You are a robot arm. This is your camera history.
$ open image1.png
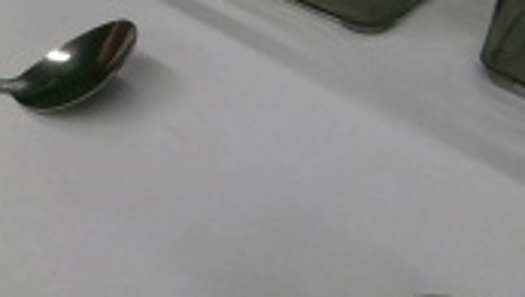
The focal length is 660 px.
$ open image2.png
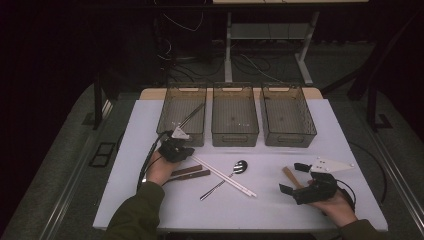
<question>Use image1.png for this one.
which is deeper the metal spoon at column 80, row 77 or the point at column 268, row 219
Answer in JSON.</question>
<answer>{"estimate": "metal spoon at column 80, row 77"}</answer>
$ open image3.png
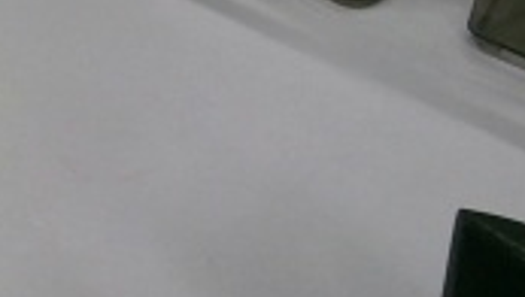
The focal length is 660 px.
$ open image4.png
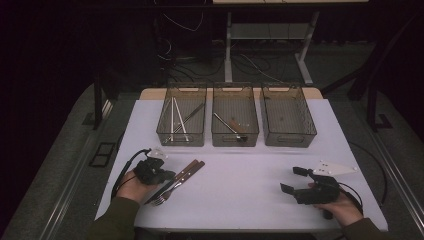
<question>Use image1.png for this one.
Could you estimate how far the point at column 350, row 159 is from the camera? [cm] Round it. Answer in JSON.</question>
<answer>{"estimate_cm": 20}</answer>
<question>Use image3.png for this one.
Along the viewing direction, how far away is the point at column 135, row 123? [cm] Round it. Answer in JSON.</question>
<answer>{"estimate_cm": 20}</answer>
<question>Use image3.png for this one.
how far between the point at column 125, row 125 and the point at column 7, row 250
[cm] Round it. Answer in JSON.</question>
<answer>{"estimate_cm": 6}</answer>
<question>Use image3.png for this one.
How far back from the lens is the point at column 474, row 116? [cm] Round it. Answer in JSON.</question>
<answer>{"estimate_cm": 20}</answer>
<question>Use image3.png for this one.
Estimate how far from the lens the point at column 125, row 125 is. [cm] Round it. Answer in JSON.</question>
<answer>{"estimate_cm": 20}</answer>
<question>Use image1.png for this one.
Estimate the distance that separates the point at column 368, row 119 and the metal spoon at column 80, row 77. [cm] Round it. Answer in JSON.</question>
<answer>{"estimate_cm": 9}</answer>
